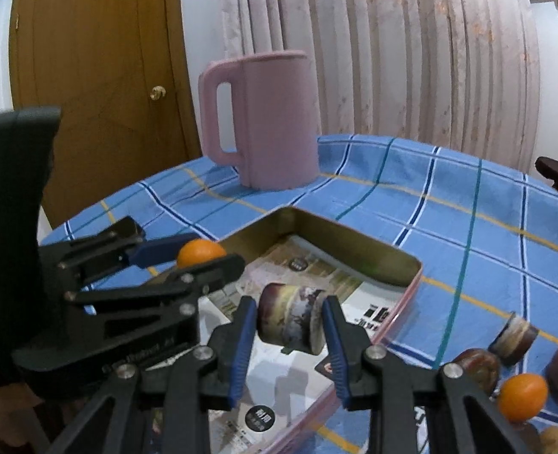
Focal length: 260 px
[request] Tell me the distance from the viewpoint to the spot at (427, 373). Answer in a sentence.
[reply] The depth of the spot at (427, 373) is 2.5in.
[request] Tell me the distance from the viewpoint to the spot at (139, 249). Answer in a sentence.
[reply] The depth of the spot at (139, 249) is 6.1in.
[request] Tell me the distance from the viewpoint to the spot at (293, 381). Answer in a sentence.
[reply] The depth of the spot at (293, 381) is 5.8in.
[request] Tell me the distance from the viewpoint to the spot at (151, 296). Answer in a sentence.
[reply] The depth of the spot at (151, 296) is 4.1in.
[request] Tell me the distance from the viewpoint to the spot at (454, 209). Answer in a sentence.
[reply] The depth of the spot at (454, 209) is 11.5in.
